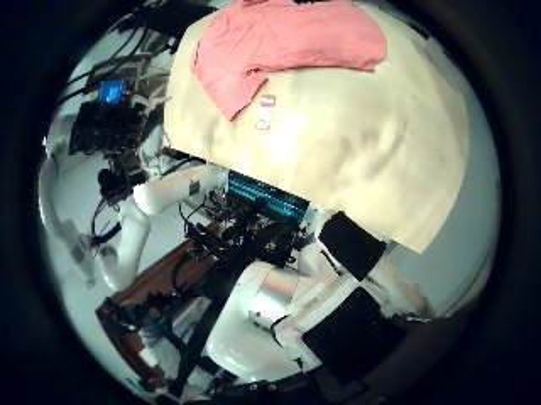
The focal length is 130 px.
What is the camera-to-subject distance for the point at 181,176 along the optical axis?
0.353m

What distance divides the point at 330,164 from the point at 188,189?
16.20 inches

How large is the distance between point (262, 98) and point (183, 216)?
38.4 centimetres

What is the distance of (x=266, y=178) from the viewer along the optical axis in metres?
0.367

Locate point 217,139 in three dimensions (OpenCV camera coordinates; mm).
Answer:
(-167, -205, 395)

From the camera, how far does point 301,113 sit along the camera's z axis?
10.11 inches

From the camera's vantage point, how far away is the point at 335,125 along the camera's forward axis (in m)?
0.234

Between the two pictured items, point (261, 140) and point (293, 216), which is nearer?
point (261, 140)

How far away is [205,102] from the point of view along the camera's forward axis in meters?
0.356

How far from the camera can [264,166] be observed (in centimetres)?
35.5

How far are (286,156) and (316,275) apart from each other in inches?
10.80

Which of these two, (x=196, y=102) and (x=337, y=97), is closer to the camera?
(x=337, y=97)

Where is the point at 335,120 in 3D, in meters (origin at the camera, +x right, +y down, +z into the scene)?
(0.152, -0.173, 0.230)

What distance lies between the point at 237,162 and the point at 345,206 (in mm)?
339

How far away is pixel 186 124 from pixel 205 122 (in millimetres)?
133

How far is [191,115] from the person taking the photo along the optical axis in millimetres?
407

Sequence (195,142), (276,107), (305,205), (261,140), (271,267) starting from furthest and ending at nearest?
(195,142) > (305,205) > (261,140) > (276,107) > (271,267)

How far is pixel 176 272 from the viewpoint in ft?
1.674

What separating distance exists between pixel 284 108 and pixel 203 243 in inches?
14.34

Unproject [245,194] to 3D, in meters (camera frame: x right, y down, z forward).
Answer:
(-0.079, -0.017, 0.495)

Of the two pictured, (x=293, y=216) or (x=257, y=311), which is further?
(x=293, y=216)

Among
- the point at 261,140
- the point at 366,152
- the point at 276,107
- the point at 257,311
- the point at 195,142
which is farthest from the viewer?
the point at 195,142

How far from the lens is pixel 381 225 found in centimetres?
25.7
